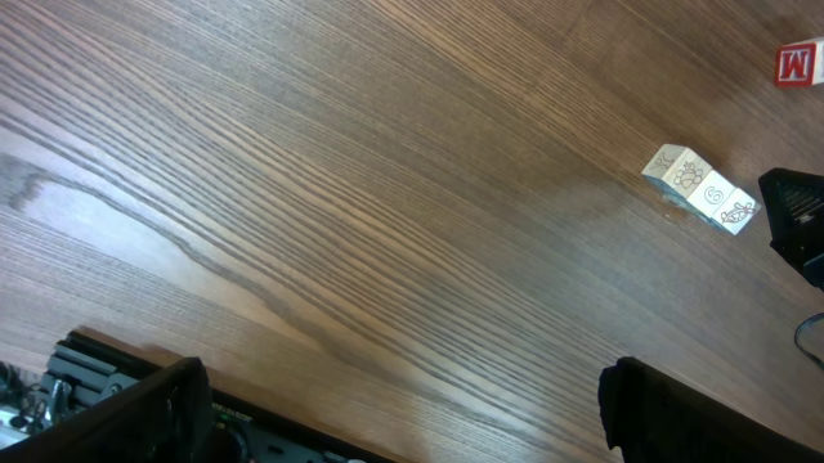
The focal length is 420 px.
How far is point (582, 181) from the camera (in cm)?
34.9
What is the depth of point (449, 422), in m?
0.413
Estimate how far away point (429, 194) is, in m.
0.342
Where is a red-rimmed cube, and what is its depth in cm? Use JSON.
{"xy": [800, 72], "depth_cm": 31.5}
